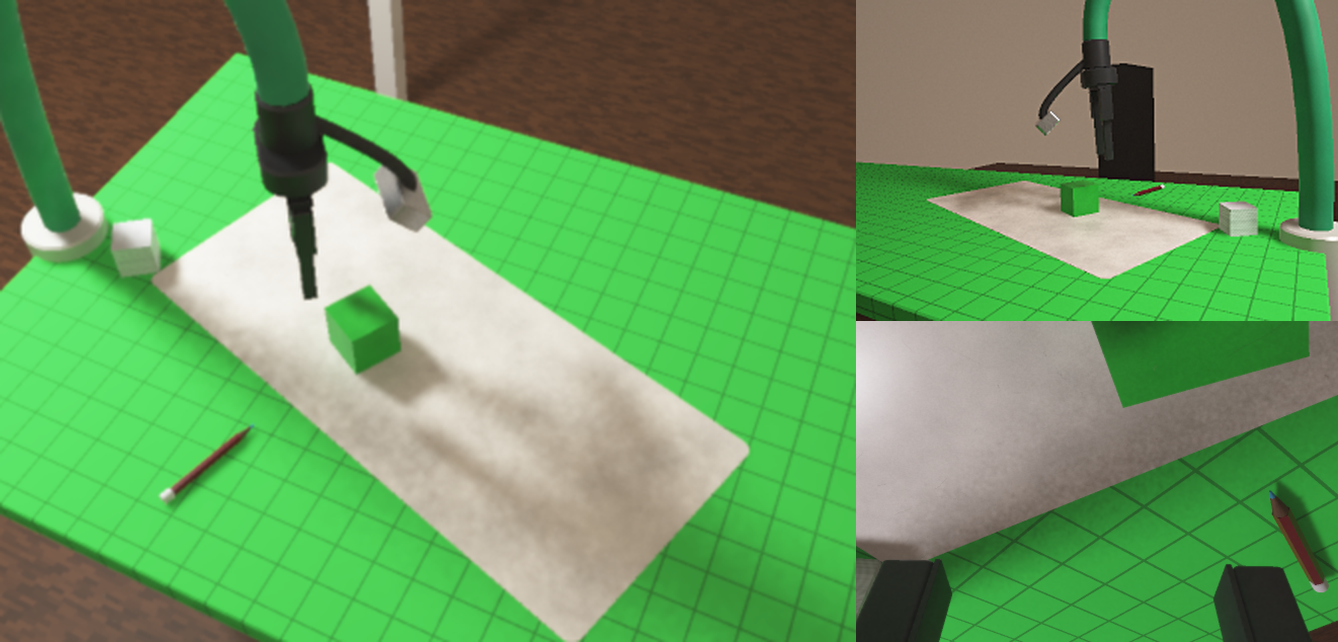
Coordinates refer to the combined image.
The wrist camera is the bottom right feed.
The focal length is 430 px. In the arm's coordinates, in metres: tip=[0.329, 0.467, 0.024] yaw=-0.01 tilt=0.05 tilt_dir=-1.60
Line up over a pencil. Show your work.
Pencil: pixel (1298, 543)
Where the gripper would land: (1088, 353)
Gap right in the picture ≈ 0.122 m
Gap up in the picture ≈ -0.115 m
Picture right, in the arm's axes = (cos(yaw), sin(yaw)) = (cos(-0.01), sin(-0.01)) = (1.000, -0.010)
Picture up, in the arm's axes = (-sin(yaw), cos(yaw)) = (0.010, 1.000)
Move = gap right · picture right + gap up · picture up = 0.122 · (1.000, -0.010) + (-0.115) · (0.010, 1.000) = (0.121, -0.116) m
Goal = tip + move = (0.329, 0.467) + (0.121, -0.116) = (0.450, 0.351) m
Distance to move = √(0.121² + (-0.116)²) = 0.168 m
Lined up before the move (within 0.02 m)? 0.168 ≥ 0.02, so no
